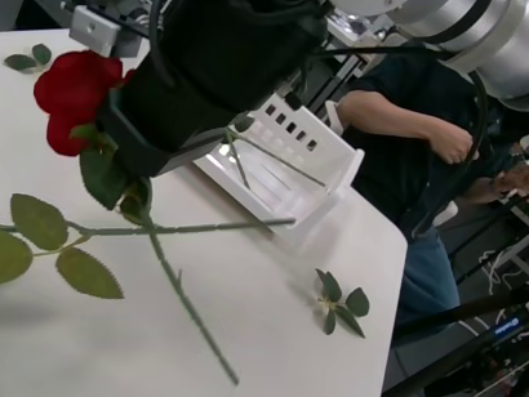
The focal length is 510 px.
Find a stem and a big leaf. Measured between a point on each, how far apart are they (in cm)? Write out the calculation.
Stem: pixel (222, 358), depth ~ 53.2 cm
Big leaf: pixel (44, 224), depth ~ 42.5 cm
Offset across the image ~ 20.6 cm
Depth offset = 53.2 - 42.5 = 10.7 cm
Total distance = sqrt(offset across the image**2 + depth offset**2) = sqrt(20.6**2 + 10.7**2) = 23.2 cm
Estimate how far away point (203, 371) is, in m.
0.506
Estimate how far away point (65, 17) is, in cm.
222.9
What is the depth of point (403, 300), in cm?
158.5
